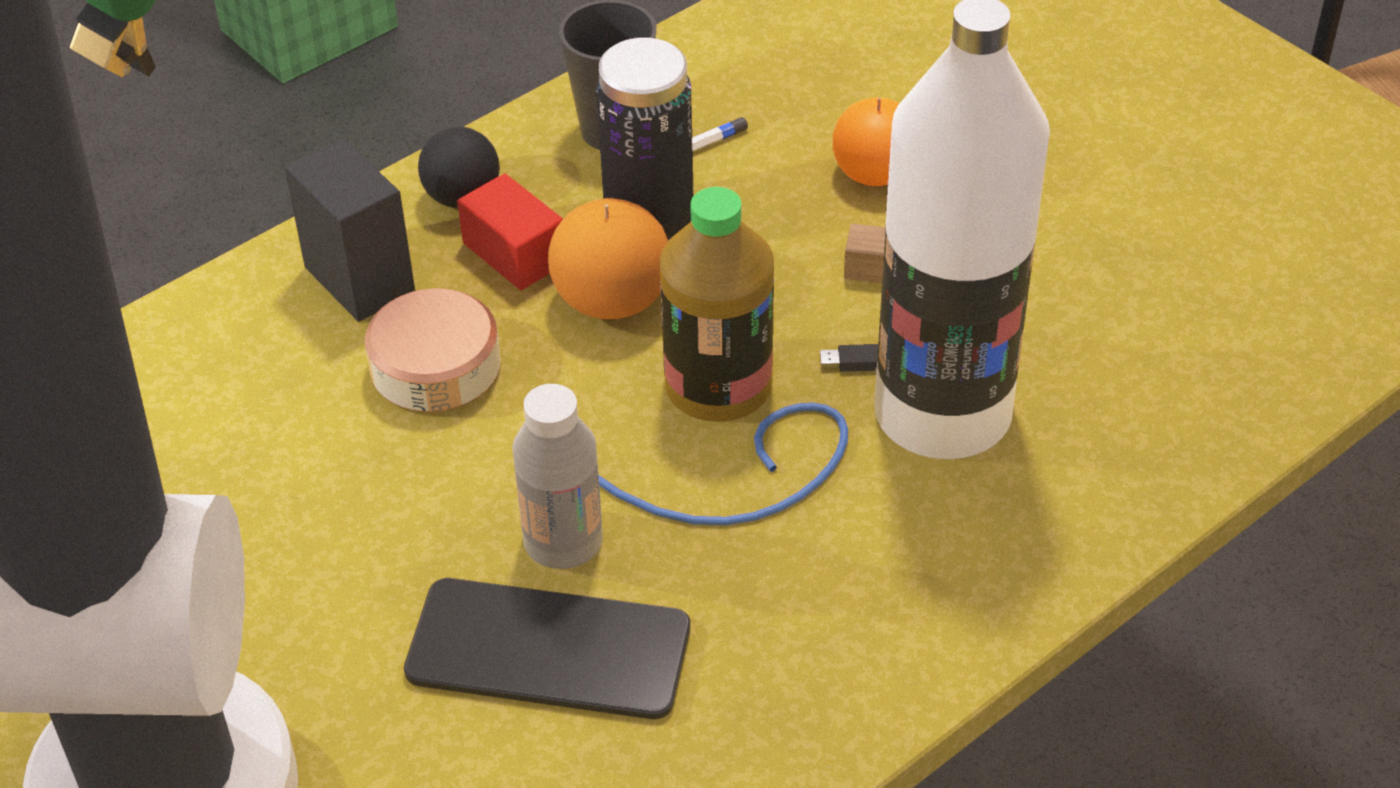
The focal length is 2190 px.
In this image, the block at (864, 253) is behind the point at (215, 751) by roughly 0.31 m.
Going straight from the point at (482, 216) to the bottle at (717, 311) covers 0.23 m.
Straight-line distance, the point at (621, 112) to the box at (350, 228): 0.19 m.
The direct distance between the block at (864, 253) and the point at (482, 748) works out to 0.44 m.
